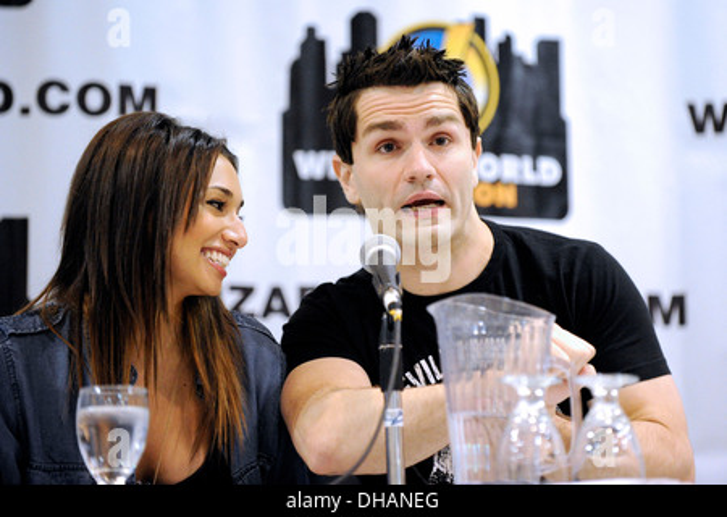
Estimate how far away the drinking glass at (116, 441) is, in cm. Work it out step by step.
Edge pixels: (112, 385), (112, 485)
True size across the line of sight ≈ 8.7 cm
Size in pixels = 485 - 385 = 100 px
Focal length ≈ 1650 px
Depth = focal length · true size / size in pixels = 1650 · 8.7 / 100 = 143.5 cm
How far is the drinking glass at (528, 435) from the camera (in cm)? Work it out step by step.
Edge pixels: (533, 374), (532, 484)
True size across the line of sight ≈ 9.3 cm
Size in pixels = √((533 - 532)² + (484 - 374)²) = 110 px
Depth = focal length · true size / size in pixels = 1650 · 9.3 / 110 = 139.5 cm
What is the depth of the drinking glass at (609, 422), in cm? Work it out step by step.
Edge pixels: (608, 373), (608, 480)
True size across the line of sight ≈ 9.0 cm
Size in pixels = 480 - 373 = 107 px
Depth = focal length · true size / size in pixels = 1650 · 9.0 / 107 = 138.8 cm
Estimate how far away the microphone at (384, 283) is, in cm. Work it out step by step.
Edge pixels: (389, 236), (393, 320)
True size across the line of sight ≈ 7.7 cm
Size in pixels = √((393 - 389)² + (320 - 236)²) = 84 px
Depth = focal length · true size / size in pixels = 1650 · 7.7 / 84 = 151.2 cm
